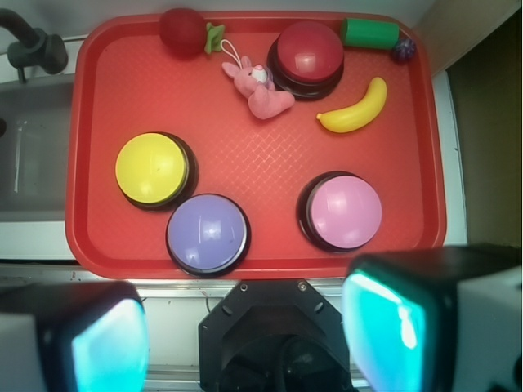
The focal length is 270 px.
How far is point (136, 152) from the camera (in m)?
0.264
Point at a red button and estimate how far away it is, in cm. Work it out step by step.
Pixel: (308, 51)
Edge pixels: (277, 51), (342, 51)
Size in the image = 342 - 277 = 65 px
Real size: about 7.1 cm
Depth = focal length * real size / size in the image = 270 * 7.1 / 65 = 29.5 cm
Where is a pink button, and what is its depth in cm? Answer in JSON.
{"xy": [346, 211], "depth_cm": 26.3}
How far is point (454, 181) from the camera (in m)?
0.309
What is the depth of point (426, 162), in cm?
29.8
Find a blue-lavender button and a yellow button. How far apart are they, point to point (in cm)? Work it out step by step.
Blue-lavender button: pixel (208, 232), depth: about 25.0 cm
Yellow button: pixel (153, 169), depth: about 26.3 cm
Offset across the image: about 8.2 cm
Depth offset = 26.3 - 25.0 = 1.3 cm
Straight-line distance = sqrt(offset across the image^2 + depth offset^2) = sqrt(8.2^2 + 1.3^2) = 8.3 cm
